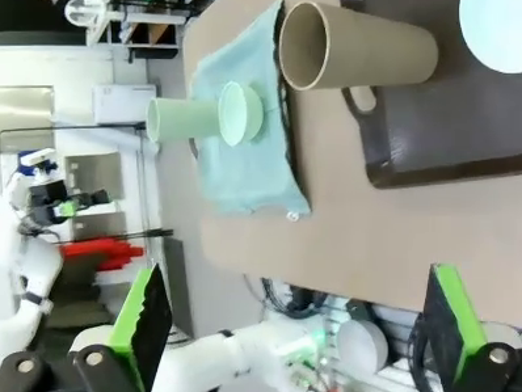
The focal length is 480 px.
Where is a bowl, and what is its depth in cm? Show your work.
Position in the image: (240, 105)
Edge pixels: (240, 84), (240, 143)
Size in pixels = 143 - 84 = 59 px
True size: about 10.1 cm
Depth = focal length * true size / size in pixels = 480 * 10.1 / 59 = 82.2 cm
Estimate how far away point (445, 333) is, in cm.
11.2
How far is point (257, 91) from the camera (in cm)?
85.4
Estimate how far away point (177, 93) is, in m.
3.823
